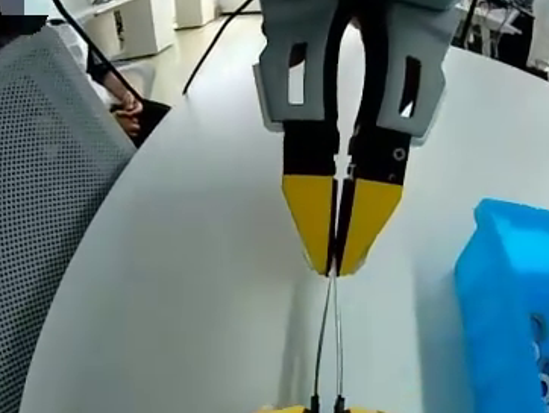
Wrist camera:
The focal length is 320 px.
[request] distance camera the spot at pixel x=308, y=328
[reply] 5.9 in
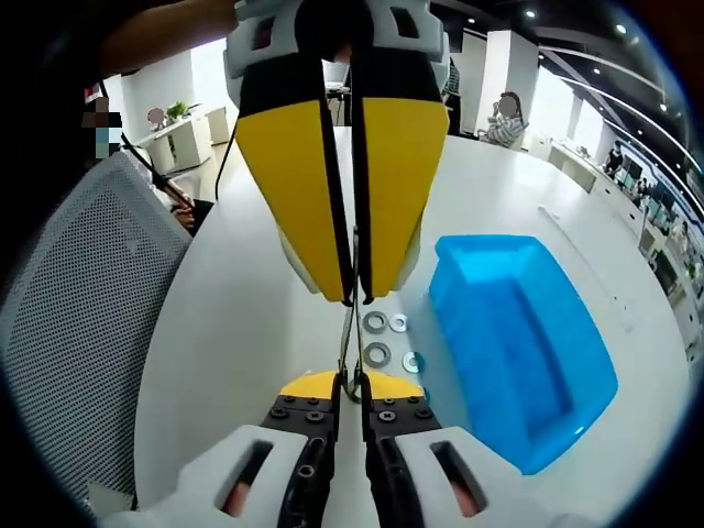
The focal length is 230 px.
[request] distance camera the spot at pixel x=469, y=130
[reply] 130.9 in
